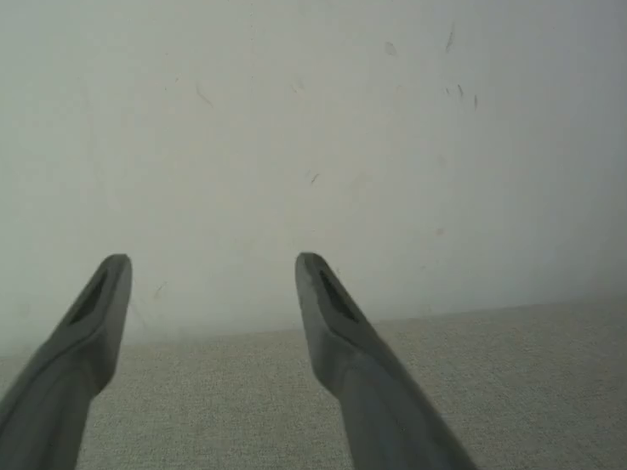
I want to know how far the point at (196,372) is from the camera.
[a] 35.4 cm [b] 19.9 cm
a
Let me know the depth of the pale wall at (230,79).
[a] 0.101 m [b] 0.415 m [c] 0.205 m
b
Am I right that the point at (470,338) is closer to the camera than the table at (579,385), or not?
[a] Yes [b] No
b
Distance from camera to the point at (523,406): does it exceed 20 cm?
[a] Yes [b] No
a
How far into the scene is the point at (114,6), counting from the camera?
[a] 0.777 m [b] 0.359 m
b
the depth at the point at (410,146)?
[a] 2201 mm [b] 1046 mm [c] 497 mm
c
